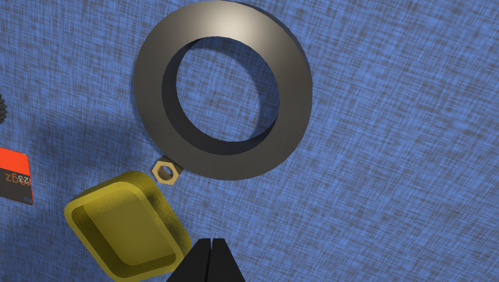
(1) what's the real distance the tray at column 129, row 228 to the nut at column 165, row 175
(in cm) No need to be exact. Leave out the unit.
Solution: 7
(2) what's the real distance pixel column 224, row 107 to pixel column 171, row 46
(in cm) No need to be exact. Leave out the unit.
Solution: 6
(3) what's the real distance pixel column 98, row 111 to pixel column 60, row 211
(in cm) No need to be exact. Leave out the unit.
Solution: 12
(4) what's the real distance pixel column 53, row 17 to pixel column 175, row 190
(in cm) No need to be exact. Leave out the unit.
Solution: 15
